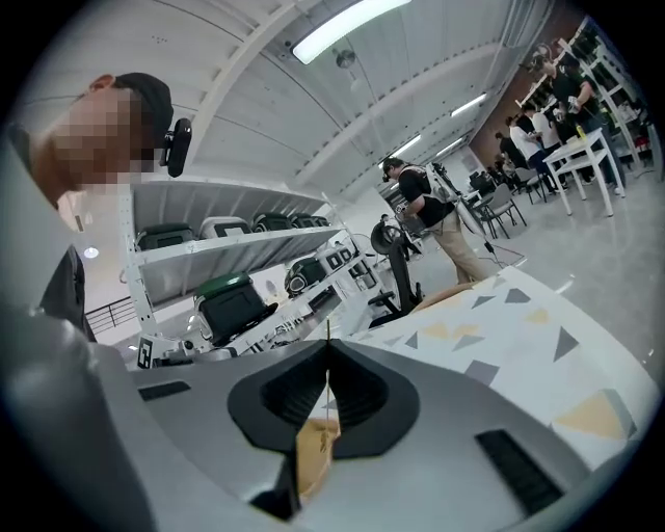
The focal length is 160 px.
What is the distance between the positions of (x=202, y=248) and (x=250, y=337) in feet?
1.334

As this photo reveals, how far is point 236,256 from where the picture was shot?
2.884ft

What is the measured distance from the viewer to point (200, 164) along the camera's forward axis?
4.329 feet

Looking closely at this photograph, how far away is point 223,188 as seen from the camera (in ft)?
2.710

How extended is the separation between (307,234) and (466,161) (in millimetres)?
6224

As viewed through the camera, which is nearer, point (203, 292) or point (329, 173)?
point (203, 292)

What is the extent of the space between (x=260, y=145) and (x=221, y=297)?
206.2 centimetres

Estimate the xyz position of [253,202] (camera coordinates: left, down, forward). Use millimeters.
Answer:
(642, -473, 1139)

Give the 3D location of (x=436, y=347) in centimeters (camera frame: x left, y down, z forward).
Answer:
(-26.1, 21.8, 32.1)

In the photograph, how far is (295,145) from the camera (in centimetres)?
203.1

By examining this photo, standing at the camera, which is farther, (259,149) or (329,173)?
(329,173)

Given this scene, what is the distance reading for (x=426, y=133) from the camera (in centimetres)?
307.4

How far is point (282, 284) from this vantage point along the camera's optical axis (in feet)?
15.217

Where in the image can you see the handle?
(328,336)

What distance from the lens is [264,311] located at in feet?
2.288

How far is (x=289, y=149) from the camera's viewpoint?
2028 millimetres

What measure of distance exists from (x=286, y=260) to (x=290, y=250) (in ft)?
1.031
